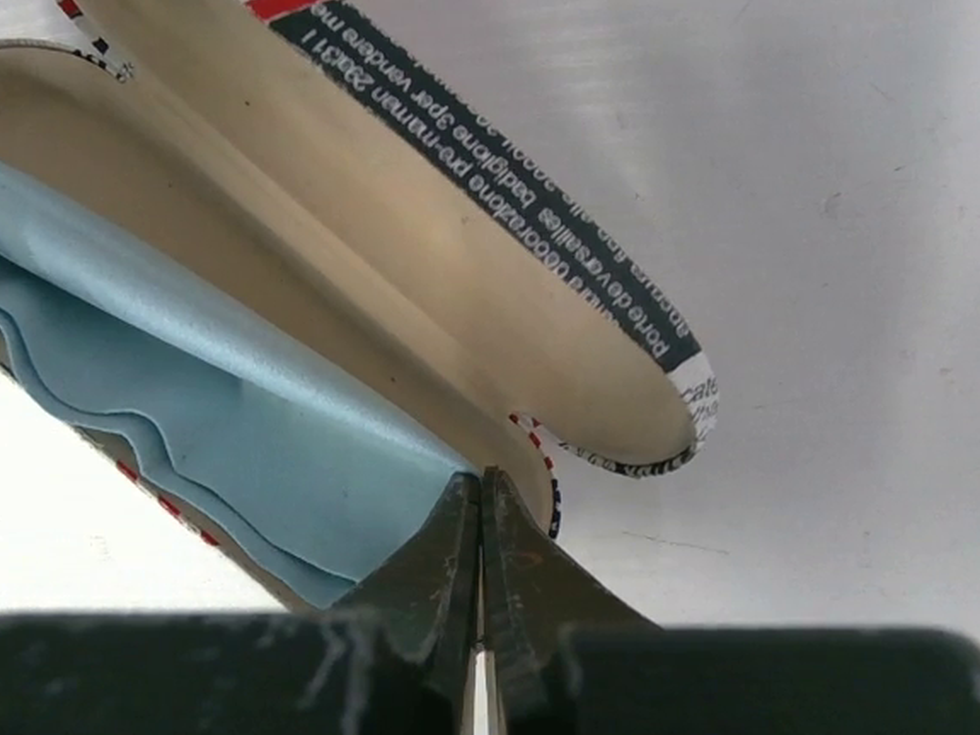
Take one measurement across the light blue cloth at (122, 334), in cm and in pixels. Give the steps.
Real size ≈ 3.6 cm
Edges: (66, 419), (172, 261)
Size in pixels = √((172 − 66)² + (419 − 261)²) = 190 px
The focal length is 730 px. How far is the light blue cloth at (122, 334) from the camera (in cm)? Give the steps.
Distance = focal length × real size / size in pixels = 730 × 3.6 / 190 = 13.8 cm
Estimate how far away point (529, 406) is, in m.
0.156
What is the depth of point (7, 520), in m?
0.204
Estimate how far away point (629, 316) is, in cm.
10.5
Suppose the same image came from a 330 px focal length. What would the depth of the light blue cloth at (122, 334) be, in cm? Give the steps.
Distance = focal length × real size / size in pixels = 330 × 3.6 / 190 = 6.3 cm
